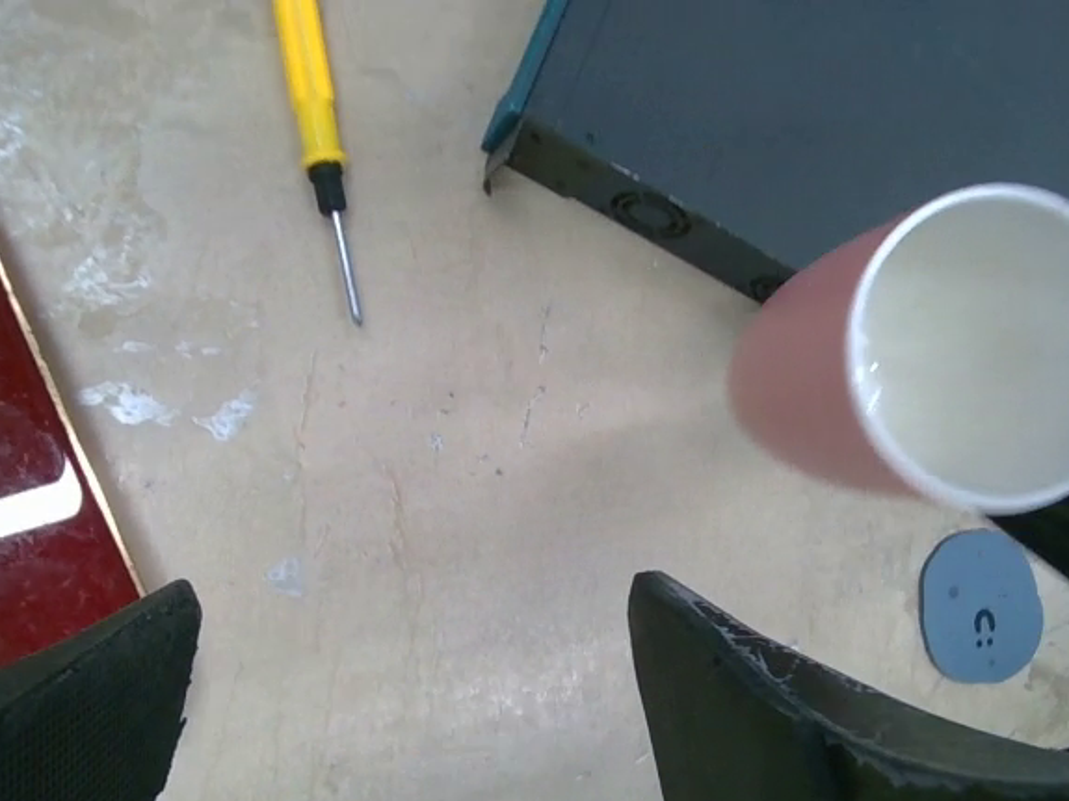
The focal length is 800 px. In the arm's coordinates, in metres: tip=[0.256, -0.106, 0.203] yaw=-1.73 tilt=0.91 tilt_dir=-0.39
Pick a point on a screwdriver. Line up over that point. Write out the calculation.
Screwdriver: at (326, 166)
Going straight down, the gripper lands at: (310, 531)
Offset right in the image: about 0.002 m
Offset up in the image: about 0.148 m
Image right, in the arm's axes = (cos(yaw), sin(yaw)) = (cos(-1.73), sin(-1.73)) = (-0.159, -0.987)
Image up, in the arm's axes = (-sin(yaw), cos(yaw)) = (0.987, -0.159)
Move = offset right * image right + offset up * image up = 0.002 * (-0.159, -0.987) + 0.148 * (0.987, -0.159) = (0.146, -0.026) m
Goal = tip + move = (0.256, -0.106) + (0.146, -0.026) = (0.402, -0.132) m
Distance to move = sqrt(0.146^2 + (-0.026)^2) = 0.148 m
Lined up before the move (within 0.02 m)? 0.148 >= 0.02, so no
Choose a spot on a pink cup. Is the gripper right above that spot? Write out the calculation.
Pink cup: at (939, 372)
Going straight down, the gripper lands at: (310, 531)
Offset right in the image: about 0.188 m
Offset up in the image: about 0.058 m
Image right, in the arm's axes = (cos(yaw), sin(yaw)) = (cos(-1.73), sin(-1.73)) = (-0.159, -0.987)
Image up, in the arm's axes = (-sin(yaw), cos(yaw)) = (0.987, -0.159)
Move = offset right * image right + offset up * image up = 0.188 * (-0.159, -0.987) + 0.058 * (0.987, -0.159) = (0.027, -0.195) m
Goal = tip + move = (0.256, -0.106) + (0.027, -0.195) = (0.283, -0.301) m
Distance to move = sqrt(0.027^2 + (-0.195)^2) = 0.197 m
Lined up (within 0.02 m)? 0.197 >= 0.02, so no
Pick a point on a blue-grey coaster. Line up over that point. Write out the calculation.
Blue-grey coaster: at (978, 580)
Going straight down, the gripper lands at: (310, 531)
Offset right in the image: about 0.359 m
Offset up in the image: about -0.030 m
Image right, in the arm's axes = (cos(yaw), sin(yaw)) = (cos(-1.73), sin(-1.73)) = (-0.159, -0.987)
Image up, in the arm's axes = (-sin(yaw), cos(yaw)) = (0.987, -0.159)
Move = offset right * image right + offset up * image up = 0.359 * (-0.159, -0.987) + (-0.030) * (0.987, -0.159) = (-0.087, -0.350) m
Goal = tip + move = (0.256, -0.106) + (-0.087, -0.350) = (0.169, -0.456) m
Distance to move = sqrt((-0.087)^2 + (-0.350)^2) = 0.361 m
Lined up before the move (within 0.02 m)? 0.361 >= 0.02, so no
